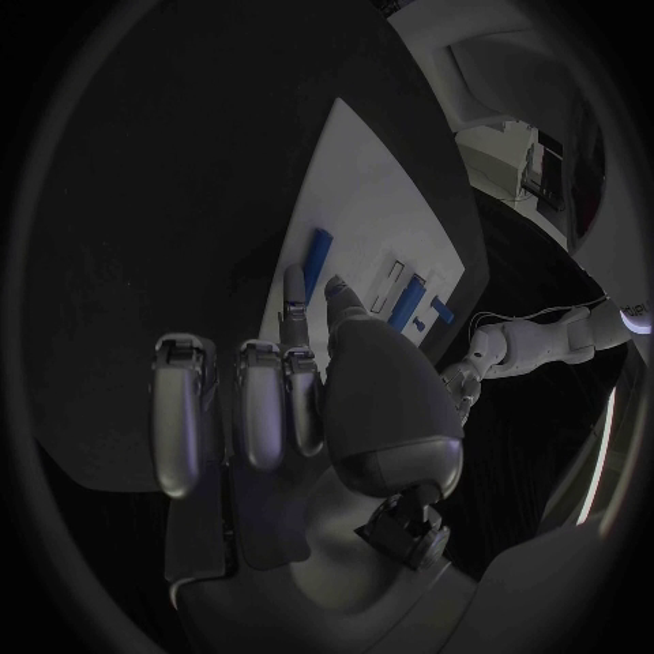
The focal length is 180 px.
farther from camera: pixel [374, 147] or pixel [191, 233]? I'd go with pixel [374, 147].
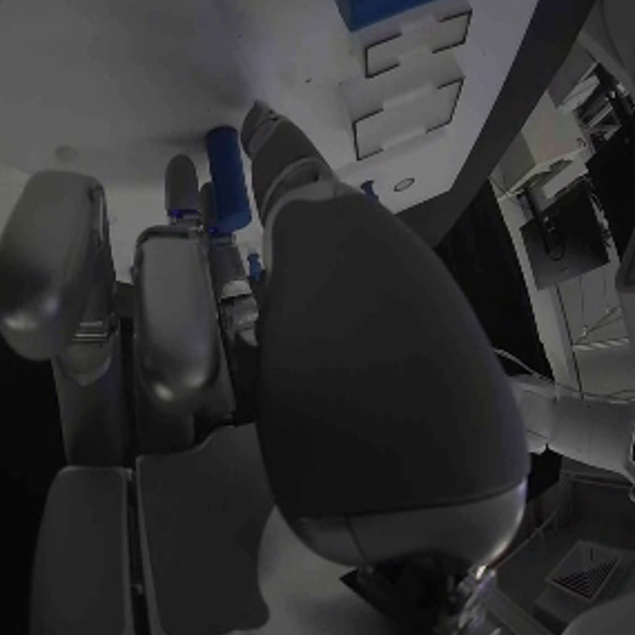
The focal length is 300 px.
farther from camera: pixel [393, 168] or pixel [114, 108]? I'd go with pixel [393, 168].
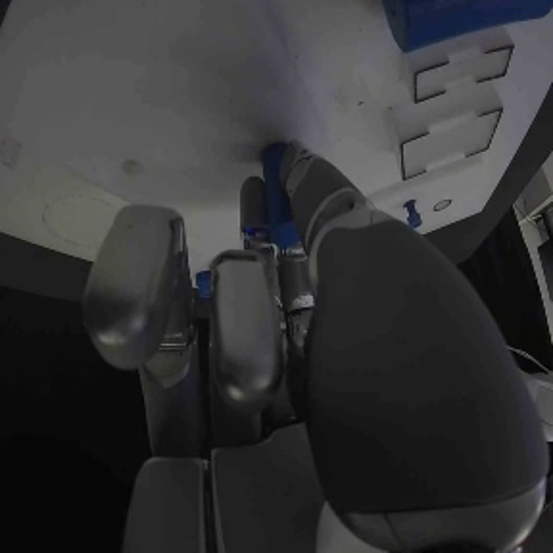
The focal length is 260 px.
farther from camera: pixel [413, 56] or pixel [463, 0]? I'd go with pixel [413, 56].
